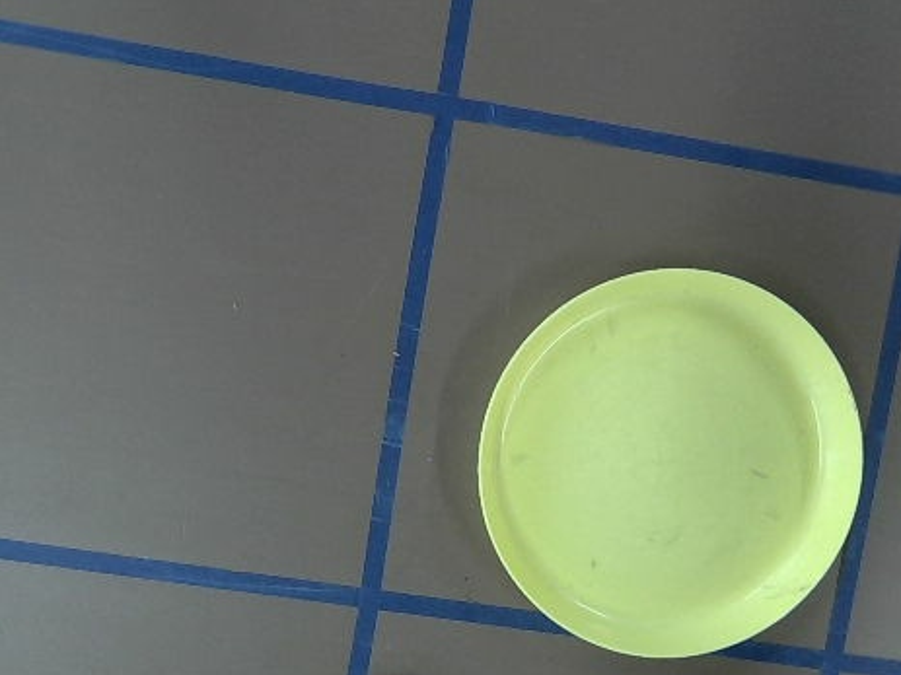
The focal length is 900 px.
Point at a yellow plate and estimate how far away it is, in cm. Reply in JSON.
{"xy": [668, 465], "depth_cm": 43.8}
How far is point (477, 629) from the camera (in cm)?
44.3
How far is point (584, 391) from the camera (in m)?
0.432
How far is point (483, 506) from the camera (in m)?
0.421
